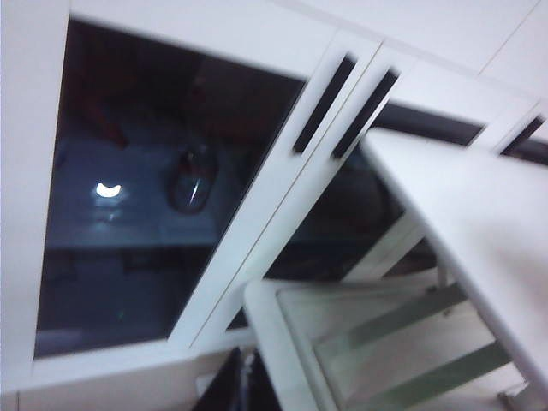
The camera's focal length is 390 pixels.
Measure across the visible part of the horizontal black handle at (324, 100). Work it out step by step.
Physical size: about 14.9 cm
Edges: (295, 150), (351, 57)
Apparent size = sqrt((351 - 295)^2 + (150 - 57)^2) = 109 px
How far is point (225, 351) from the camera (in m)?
1.089
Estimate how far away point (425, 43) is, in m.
0.500
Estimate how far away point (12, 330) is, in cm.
70.2
